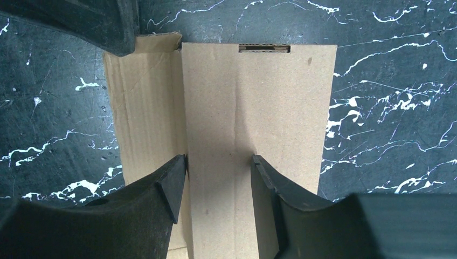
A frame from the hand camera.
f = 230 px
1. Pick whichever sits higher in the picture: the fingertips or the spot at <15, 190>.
The fingertips are higher in the picture.
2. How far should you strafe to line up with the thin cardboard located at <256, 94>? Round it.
Close to 1 inch to the right.
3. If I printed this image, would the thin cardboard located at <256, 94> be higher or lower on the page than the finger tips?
The thin cardboard located at <256, 94> is higher in the image.
